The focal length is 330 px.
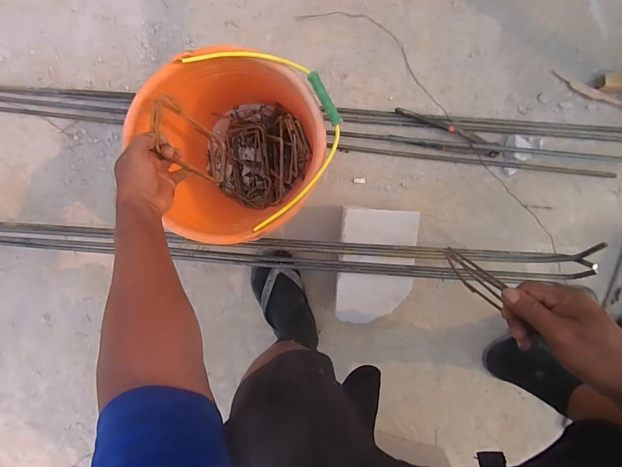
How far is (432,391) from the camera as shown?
30.08 inches

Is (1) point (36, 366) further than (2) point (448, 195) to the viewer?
Yes

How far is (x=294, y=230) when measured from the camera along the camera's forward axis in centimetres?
76.3

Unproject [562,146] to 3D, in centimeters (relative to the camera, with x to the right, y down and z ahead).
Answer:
(53.9, -18.7, 71.4)

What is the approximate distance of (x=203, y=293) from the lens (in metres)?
0.787

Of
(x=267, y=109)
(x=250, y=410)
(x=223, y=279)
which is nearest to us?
(x=250, y=410)

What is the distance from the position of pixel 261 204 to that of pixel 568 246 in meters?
0.652

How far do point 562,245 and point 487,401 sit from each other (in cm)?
38.1

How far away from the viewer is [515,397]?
742 millimetres

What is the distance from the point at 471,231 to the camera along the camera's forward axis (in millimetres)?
758

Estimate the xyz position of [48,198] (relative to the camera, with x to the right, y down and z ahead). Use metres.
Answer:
(-0.611, -0.080, 0.775)

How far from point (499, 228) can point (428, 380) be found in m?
0.379

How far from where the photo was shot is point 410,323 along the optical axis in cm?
76.1

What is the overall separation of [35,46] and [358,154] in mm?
778

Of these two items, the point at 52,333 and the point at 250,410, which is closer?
the point at 250,410

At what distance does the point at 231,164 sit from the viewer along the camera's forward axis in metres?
0.715

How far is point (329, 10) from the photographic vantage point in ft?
2.357

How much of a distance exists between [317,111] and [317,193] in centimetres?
27.6

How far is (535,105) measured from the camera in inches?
27.88

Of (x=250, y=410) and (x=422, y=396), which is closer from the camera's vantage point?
(x=250, y=410)

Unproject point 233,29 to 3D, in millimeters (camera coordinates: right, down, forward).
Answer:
(-172, -451, 737)

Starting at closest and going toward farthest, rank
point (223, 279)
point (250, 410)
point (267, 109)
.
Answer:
1. point (250, 410)
2. point (267, 109)
3. point (223, 279)

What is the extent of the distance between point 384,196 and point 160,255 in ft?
1.617
